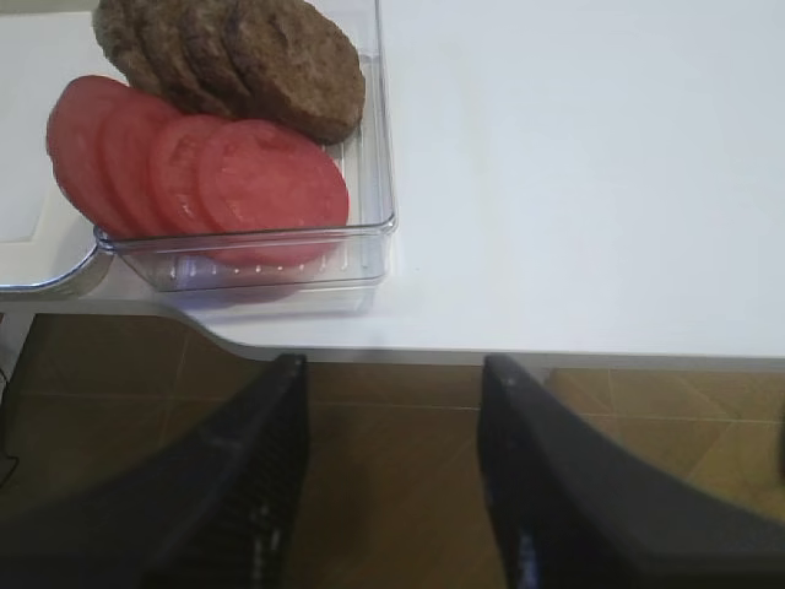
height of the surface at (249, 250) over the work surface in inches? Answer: It's 1.4 inches up.
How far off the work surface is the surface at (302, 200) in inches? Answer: It's 0.9 inches up.
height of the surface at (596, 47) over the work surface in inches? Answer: Its height is 0.0 inches.
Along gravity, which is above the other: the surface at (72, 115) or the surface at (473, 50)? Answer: The surface at (72, 115) is higher.
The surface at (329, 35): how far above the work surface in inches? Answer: It's 1.3 inches up.
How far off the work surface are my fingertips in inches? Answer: The drop is 5.7 inches.
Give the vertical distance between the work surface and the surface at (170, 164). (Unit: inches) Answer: Its height is 2.1 inches.
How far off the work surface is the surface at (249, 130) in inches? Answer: Its height is 1.5 inches.
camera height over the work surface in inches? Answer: The camera is at 10.3 inches.
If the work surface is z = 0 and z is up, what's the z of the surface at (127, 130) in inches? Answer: Its height is 2.5 inches.
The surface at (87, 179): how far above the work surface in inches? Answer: It's 2.7 inches up.
